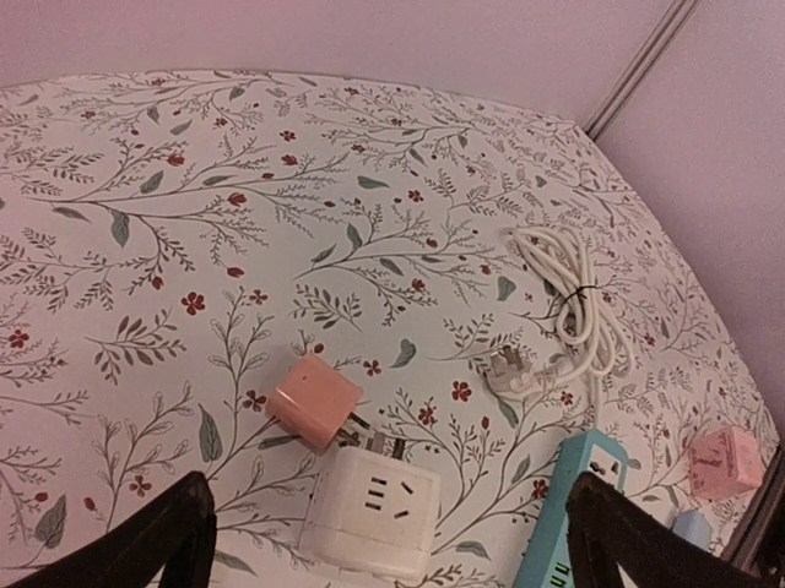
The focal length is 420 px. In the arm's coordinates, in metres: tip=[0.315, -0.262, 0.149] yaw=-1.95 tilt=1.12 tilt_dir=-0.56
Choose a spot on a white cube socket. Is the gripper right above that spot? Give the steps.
White cube socket: pixel (374, 502)
Spot straight below the gripper: (312, 528)
Gap right in the picture: about 0.026 m
Gap up in the picture: about 0.013 m
Picture right, in the arm's axes = (cos(yaw), sin(yaw)) = (cos(-1.95), sin(-1.95)) = (-0.370, -0.929)
Picture up, in the arm's axes = (-sin(yaw), cos(yaw)) = (0.929, -0.370)
Move = gap right * picture right + gap up * picture up = 0.026 * (-0.370, -0.929) + 0.013 * (0.929, -0.370) = (0.002, -0.029) m
Target = tip + move = (0.315, -0.262) + (0.002, -0.029) = (0.317, -0.291) m
Length of the move = sqrt(0.002^2 + (-0.029)^2) = 0.029 m
Lined up (within 0.02 m)? 0.029 >= 0.02, so no
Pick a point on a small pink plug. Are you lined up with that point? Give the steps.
Small pink plug: pixel (314, 401)
Spot straight below the gripper: (312, 528)
Gap right in the picture: about 0.000 m
Gap up in the picture: about 0.072 m
Picture right, in the arm's axes = (cos(yaw), sin(yaw)) = (cos(-1.95), sin(-1.95)) = (-0.370, -0.929)
Picture up, in the arm's axes = (-sin(yaw), cos(yaw)) = (0.929, -0.370)
Move = gap right * picture right + gap up * picture up = 0.000 * (-0.370, -0.929) + 0.072 * (0.929, -0.370) = (0.067, -0.027) m
Target = tip + move = (0.315, -0.262) + (0.067, -0.027) = (0.382, -0.289) m
Length of the move = sqrt(0.067^2 + (-0.027)^2) = 0.072 m
Lined up (within 0.02 m)? 0.072 >= 0.02, so no
